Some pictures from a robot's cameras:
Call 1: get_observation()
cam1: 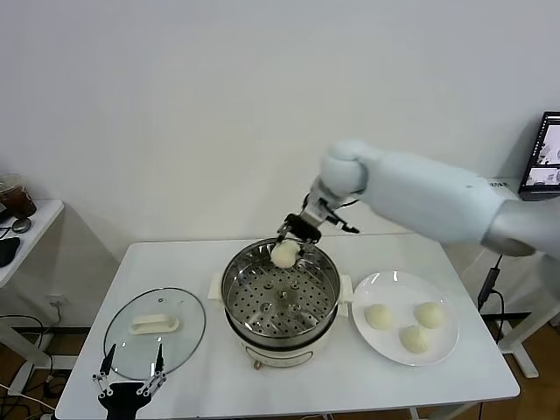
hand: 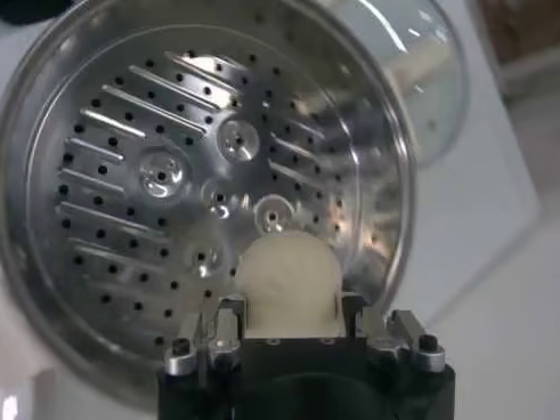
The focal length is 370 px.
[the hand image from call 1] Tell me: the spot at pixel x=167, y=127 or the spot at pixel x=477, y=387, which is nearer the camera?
spot at pixel x=167, y=127

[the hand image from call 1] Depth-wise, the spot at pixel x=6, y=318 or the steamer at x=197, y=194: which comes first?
spot at pixel x=6, y=318

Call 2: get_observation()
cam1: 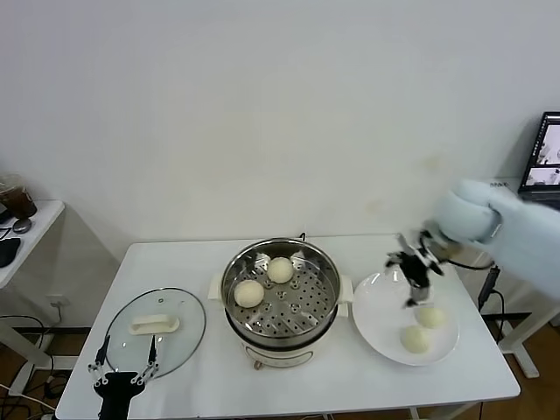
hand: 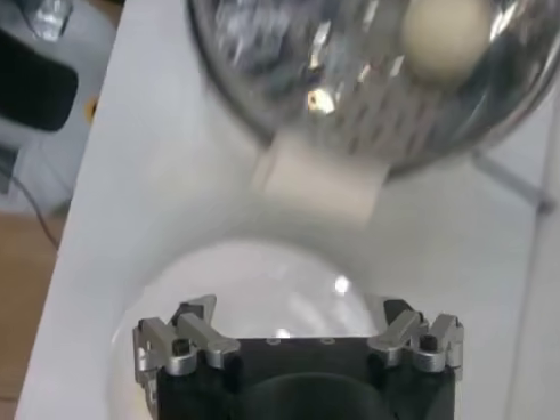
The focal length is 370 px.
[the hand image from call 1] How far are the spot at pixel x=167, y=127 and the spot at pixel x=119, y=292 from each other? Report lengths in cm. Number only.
13.4

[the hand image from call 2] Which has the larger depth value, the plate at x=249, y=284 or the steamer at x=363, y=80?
plate

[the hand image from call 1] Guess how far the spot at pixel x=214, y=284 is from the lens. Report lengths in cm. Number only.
31.1

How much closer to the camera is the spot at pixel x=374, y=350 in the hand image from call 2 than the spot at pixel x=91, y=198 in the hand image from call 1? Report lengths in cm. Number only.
12.5

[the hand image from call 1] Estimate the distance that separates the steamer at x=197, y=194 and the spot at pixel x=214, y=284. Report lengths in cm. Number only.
7.6

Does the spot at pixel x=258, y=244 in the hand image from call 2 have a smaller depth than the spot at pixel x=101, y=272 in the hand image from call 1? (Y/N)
N

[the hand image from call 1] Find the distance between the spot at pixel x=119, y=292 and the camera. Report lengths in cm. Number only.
28.3

